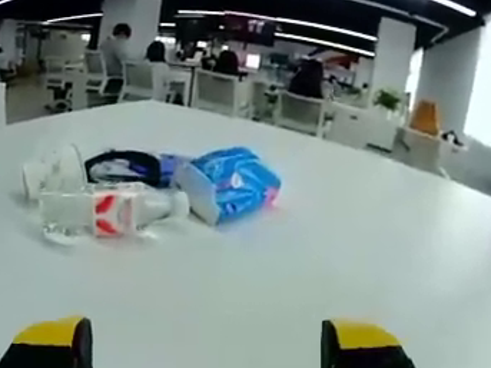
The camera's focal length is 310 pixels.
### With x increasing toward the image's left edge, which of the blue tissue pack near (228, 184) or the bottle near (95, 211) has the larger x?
the bottle

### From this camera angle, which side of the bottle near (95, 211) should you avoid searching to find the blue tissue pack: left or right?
left

